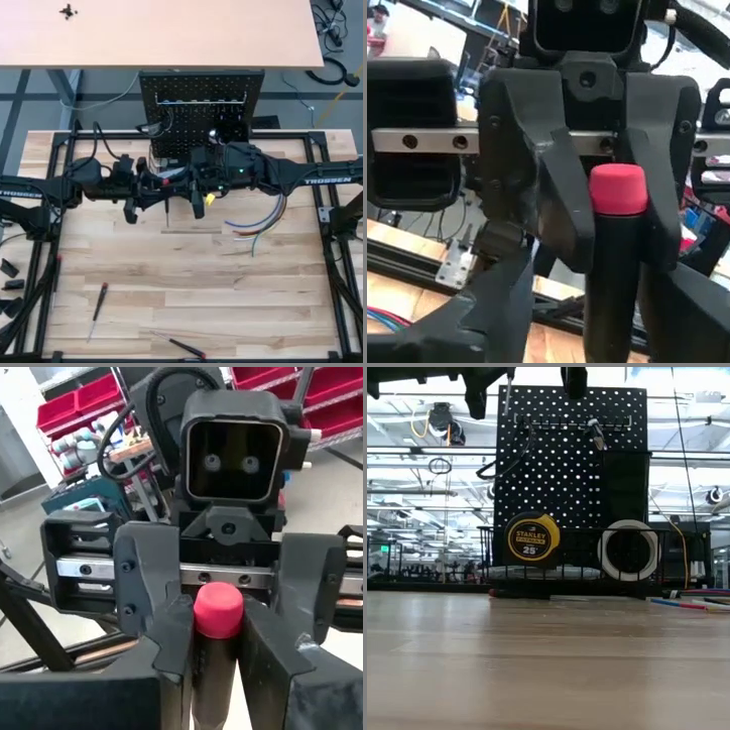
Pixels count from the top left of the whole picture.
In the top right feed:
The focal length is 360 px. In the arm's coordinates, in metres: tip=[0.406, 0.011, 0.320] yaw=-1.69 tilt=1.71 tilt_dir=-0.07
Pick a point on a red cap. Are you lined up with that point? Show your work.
Red cap: at (617, 189)
Going straight down, the gripper lands at: (588, 263)
Error right in the picture ≈ -0.006 m, ignoring height (the point only appears right of the landing spot because of the viewpoint)
Error up in the picture ≈ -0.021 m, ignoring height (the point only appears above the landing spot because of the viewpoint)
Picture right, in the arm's axes = (cos(yaw), sin(yaw)) = (cos(-1.69), sin(-1.69)) = (-0.119, -0.993)
Picture up, in the arm's axes = (-sin(yaw), cos(yaw)) = (0.993, -0.119)
Move = error right × picture right + error up × picture up = -0.006 × (-0.119, -0.993) + (-0.021) × (0.993, -0.119) = (-0.020, 0.008) m
New position = tip + move = (0.406, 0.011) + (-0.020, 0.008) = (0.386, 0.019) m
Length of the move = √((-0.020)² + 0.008²) = 0.022 m
Lined up (within 0.02 m)? 0.022 ≥ 0.02, so no
